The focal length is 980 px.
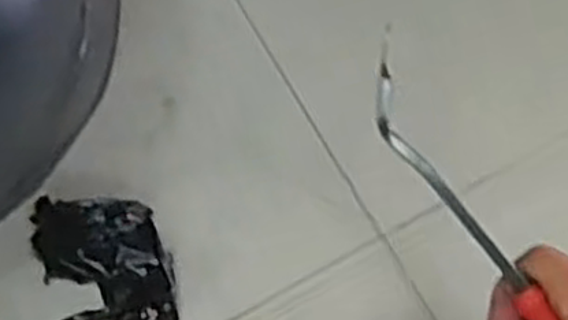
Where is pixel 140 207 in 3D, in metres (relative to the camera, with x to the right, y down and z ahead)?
(-0.202, 0.067, 1.384)

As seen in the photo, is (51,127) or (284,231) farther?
(284,231)

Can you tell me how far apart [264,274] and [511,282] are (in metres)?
1.009

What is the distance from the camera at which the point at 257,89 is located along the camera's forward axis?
1.541 meters

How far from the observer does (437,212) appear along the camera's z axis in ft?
4.832

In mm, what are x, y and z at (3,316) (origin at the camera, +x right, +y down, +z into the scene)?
(-391, 218, 1371)

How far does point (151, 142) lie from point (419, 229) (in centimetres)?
42.0

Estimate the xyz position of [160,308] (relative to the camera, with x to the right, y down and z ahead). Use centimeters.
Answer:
(-16.9, 20.5, 135.2)

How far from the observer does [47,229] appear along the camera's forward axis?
1.395 m

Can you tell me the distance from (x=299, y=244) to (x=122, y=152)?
0.291 metres

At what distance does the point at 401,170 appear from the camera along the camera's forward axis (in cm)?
149.5

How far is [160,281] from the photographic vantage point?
1.364m

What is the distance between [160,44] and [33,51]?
68.3cm

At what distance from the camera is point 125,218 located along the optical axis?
137.7cm

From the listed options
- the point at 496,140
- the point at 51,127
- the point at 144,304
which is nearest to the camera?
the point at 51,127

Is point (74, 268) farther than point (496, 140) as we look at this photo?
No

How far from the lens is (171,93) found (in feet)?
4.897

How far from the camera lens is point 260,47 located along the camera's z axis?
1569 millimetres

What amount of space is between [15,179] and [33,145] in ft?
0.162

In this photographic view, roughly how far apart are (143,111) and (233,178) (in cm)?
16.7

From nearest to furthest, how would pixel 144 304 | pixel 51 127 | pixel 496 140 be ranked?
pixel 51 127
pixel 144 304
pixel 496 140

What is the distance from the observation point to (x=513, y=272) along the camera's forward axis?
0.420 meters
